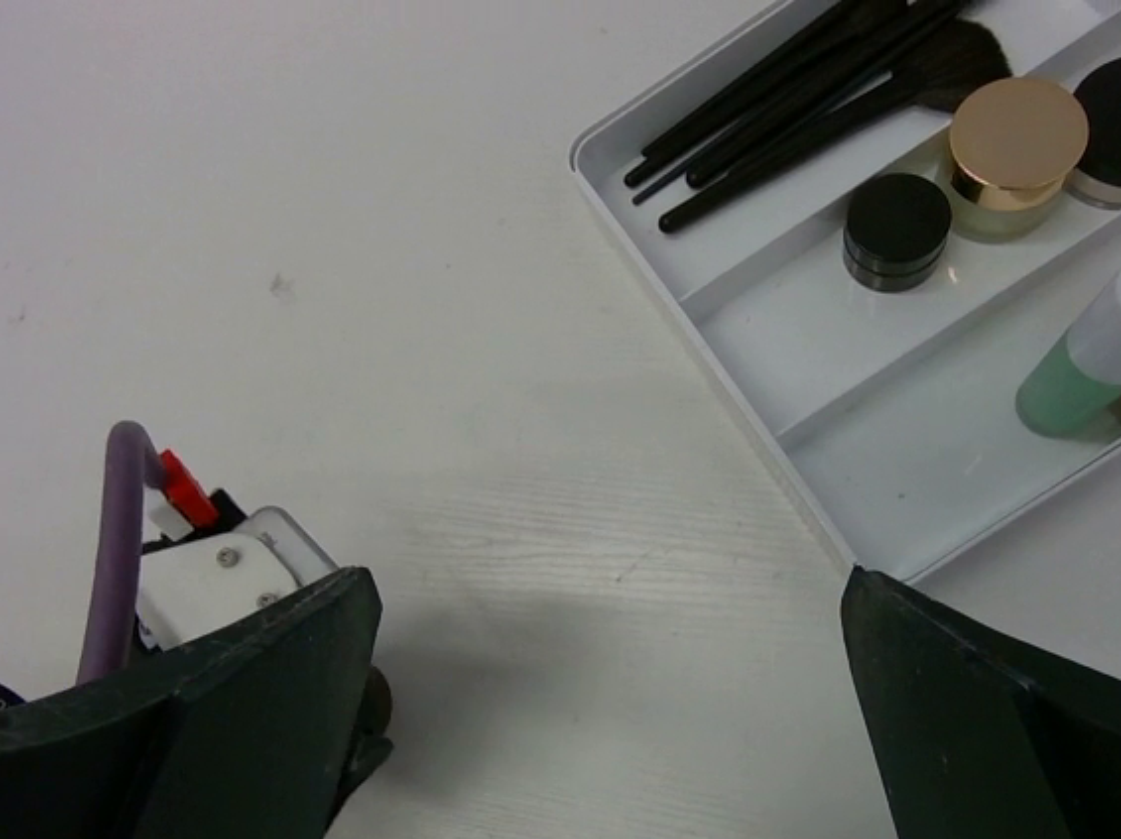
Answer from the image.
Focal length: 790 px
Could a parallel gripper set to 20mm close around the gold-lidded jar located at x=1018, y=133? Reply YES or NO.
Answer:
NO
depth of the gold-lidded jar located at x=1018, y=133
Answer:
About 33.2cm
